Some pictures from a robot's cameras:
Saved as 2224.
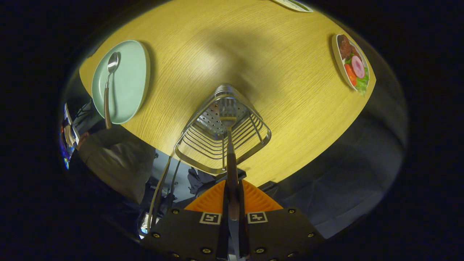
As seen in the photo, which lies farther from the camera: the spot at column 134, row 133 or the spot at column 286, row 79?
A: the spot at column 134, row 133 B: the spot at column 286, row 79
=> A
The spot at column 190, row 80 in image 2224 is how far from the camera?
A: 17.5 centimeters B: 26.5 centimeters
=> A
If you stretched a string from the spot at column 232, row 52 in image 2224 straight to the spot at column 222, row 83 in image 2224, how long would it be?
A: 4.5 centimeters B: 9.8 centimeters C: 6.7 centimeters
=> C
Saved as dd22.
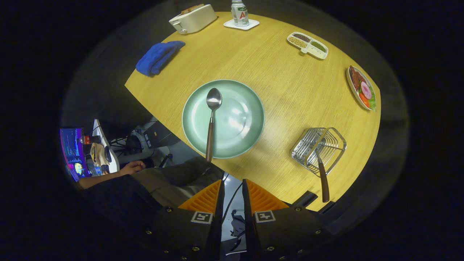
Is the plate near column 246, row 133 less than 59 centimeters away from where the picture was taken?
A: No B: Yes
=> B
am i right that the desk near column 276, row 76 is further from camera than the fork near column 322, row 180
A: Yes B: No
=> A
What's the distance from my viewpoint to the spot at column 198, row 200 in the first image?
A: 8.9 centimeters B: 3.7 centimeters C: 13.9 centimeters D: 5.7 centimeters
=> A
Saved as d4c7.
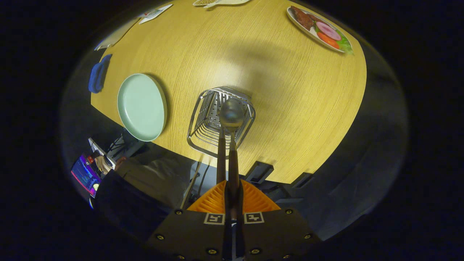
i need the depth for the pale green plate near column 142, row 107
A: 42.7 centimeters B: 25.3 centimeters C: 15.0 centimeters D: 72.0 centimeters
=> B
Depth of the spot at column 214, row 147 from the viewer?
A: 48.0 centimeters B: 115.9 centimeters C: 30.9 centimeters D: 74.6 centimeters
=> C
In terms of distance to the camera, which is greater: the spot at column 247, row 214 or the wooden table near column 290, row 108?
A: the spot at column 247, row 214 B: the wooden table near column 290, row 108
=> B
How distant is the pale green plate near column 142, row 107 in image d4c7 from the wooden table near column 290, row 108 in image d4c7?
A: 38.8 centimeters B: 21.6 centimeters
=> A
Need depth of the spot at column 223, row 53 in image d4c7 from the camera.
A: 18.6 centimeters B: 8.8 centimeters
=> A
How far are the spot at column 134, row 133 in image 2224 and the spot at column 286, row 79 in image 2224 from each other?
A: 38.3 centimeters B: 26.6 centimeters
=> A
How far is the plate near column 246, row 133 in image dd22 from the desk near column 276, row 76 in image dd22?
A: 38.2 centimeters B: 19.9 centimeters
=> B
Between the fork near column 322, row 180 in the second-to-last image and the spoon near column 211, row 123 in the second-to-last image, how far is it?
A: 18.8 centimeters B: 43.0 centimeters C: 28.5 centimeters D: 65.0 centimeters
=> C
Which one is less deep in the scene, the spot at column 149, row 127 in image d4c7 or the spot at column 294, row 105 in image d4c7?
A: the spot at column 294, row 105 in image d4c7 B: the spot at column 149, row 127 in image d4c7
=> A
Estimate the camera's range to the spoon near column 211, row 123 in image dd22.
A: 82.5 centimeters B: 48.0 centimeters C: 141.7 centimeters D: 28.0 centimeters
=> D
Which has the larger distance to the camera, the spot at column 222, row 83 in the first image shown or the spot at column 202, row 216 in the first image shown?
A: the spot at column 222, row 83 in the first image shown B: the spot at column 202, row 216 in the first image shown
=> A
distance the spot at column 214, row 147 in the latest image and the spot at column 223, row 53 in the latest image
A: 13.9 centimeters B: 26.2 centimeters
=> B
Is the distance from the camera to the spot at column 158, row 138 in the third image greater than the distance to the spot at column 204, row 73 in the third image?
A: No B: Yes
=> B
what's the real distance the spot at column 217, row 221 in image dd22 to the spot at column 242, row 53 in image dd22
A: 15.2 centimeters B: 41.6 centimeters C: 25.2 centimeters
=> B
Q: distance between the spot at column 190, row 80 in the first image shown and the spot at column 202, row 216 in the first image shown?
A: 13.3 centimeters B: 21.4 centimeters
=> B
